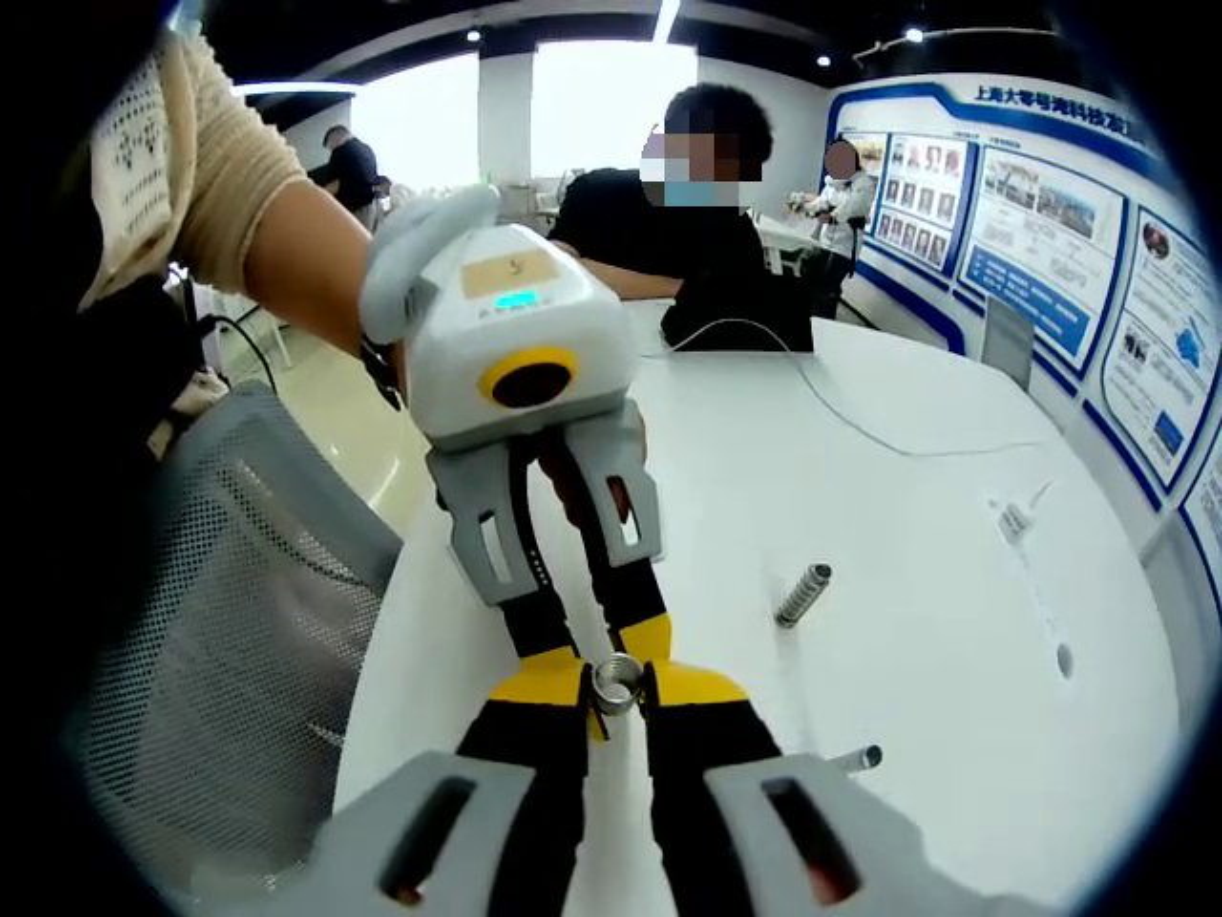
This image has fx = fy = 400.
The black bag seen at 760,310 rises 4 inches from the table.
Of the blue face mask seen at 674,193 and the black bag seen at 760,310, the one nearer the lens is the black bag.
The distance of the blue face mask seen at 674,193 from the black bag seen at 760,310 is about 12 inches.
